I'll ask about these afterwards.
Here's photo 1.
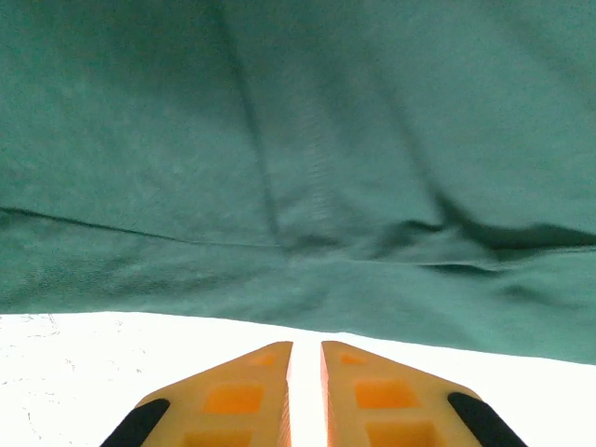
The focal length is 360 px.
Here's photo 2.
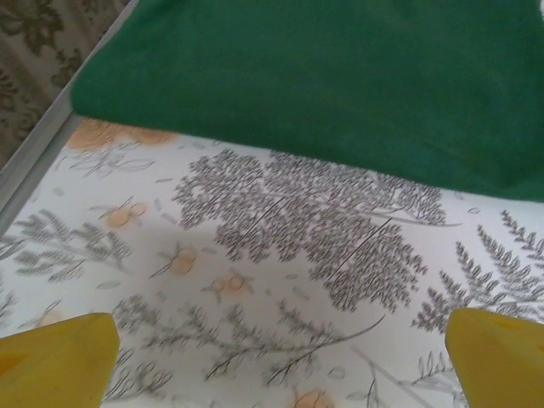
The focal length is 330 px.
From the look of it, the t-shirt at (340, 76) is 21.5 cm from the camera.
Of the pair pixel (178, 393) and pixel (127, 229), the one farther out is pixel (127, 229).
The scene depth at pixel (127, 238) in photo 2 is 18.0 cm.
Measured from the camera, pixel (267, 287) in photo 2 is 16.7 cm away.
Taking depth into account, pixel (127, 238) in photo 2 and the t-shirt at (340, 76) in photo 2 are 16.4 cm apart.
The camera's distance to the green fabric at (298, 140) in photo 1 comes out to 15.3 cm.
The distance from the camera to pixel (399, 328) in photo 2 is 15.8 cm.
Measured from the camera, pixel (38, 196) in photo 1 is 14.3 cm away.
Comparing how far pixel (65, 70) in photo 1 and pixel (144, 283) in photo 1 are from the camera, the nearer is pixel (65, 70) in photo 1.
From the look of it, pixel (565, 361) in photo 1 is 26.4 cm from the camera.
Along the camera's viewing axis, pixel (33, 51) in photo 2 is 27.0 cm out.
